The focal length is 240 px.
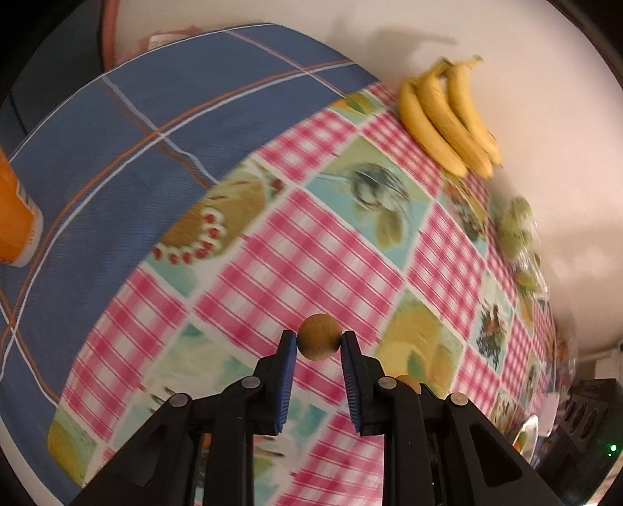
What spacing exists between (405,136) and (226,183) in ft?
0.87

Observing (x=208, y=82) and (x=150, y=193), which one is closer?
(x=150, y=193)

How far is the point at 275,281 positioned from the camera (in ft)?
0.54

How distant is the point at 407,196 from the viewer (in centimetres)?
24.0

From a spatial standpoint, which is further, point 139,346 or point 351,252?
point 351,252

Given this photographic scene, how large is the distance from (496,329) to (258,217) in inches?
13.40

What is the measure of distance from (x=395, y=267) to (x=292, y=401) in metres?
0.14

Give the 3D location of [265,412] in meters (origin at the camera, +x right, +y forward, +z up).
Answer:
(-0.017, 0.071, -0.048)

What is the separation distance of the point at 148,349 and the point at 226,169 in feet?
0.47

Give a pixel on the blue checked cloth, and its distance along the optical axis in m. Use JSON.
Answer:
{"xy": [136, 156], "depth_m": 0.140}

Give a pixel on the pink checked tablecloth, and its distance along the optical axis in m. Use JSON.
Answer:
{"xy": [311, 249], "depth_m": 0.180}

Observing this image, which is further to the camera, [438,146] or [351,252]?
[438,146]

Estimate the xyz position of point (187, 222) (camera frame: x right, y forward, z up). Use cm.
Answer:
(-9.0, 14.8, 3.6)

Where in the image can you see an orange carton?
[16, 218]

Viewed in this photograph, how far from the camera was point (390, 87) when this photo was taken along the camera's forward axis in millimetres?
323

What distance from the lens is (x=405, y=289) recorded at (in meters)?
0.21

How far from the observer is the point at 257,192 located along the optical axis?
6.84 inches

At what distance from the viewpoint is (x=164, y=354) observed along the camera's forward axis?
0.12 m

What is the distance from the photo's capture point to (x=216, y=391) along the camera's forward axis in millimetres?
129

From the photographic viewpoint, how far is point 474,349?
234 mm
